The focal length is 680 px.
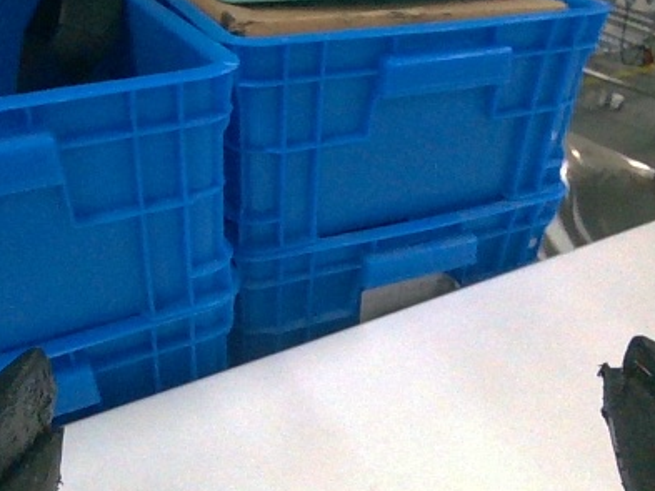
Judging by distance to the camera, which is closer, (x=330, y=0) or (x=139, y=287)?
(x=139, y=287)

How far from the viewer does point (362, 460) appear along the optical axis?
0.402m

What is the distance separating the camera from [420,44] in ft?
1.498

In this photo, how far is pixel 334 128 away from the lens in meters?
0.464

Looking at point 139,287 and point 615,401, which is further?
point 139,287

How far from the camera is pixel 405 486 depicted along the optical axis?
1.271 ft

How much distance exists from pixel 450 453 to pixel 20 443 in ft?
1.180

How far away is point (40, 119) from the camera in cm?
31.8

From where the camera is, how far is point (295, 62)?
0.424 metres

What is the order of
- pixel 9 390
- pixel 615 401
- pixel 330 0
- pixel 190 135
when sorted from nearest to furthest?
pixel 9 390, pixel 615 401, pixel 190 135, pixel 330 0

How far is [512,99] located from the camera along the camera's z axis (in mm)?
527

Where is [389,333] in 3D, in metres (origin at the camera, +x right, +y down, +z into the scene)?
(0.044, 0.064, 0.499)

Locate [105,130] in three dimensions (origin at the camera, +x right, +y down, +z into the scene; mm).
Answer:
(-115, -60, 340)

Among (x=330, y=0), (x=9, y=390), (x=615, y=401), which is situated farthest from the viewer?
(x=330, y=0)

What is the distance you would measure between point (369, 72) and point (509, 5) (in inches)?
6.55

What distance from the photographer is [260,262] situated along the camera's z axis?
48.8 centimetres

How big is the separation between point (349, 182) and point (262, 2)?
0.157 metres

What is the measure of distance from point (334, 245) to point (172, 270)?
0.137 meters

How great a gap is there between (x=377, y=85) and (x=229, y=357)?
0.797ft

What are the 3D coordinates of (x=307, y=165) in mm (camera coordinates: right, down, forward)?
(-15, -56, 468)

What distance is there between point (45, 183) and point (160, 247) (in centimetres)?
8.9

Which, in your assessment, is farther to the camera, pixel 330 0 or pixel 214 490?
pixel 330 0

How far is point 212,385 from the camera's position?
444 millimetres
